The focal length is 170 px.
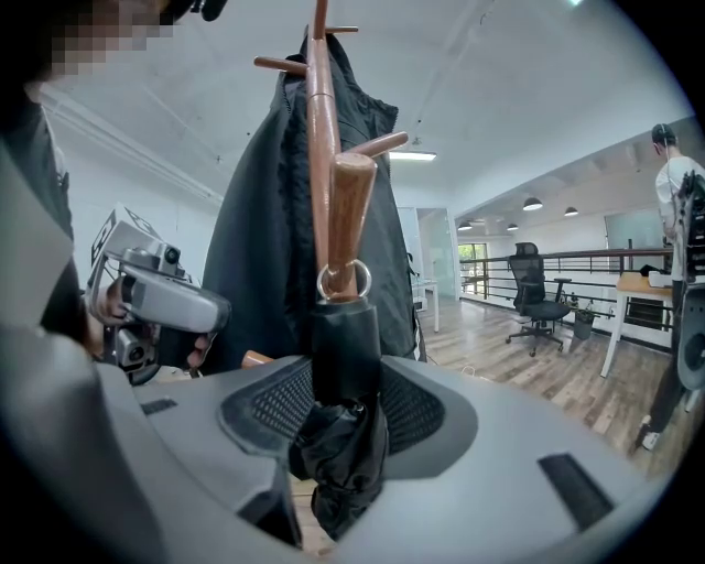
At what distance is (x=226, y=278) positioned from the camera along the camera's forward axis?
0.168m

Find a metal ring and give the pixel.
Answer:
[345,279]

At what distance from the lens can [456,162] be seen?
2997 millimetres

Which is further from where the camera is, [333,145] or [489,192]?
[489,192]

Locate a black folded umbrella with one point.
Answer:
(343, 424)

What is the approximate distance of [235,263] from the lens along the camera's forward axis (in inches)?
6.68

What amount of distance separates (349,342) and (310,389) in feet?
0.132

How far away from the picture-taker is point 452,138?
244.6cm

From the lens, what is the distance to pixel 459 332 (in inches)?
85.73

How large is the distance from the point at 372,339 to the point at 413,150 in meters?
3.321

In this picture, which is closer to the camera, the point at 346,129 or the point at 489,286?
the point at 346,129

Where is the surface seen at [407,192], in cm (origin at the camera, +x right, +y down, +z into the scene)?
(124.5, -196.4, 346.2)

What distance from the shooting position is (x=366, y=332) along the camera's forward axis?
9.4cm

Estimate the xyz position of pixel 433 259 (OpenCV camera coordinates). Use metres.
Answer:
(2.104, -0.486, 4.068)

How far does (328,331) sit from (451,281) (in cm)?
448.4

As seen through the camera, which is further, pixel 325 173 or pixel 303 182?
pixel 303 182

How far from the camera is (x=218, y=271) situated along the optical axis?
0.549 ft

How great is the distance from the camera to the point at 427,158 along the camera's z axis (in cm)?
240.1

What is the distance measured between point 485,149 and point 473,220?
1.885m
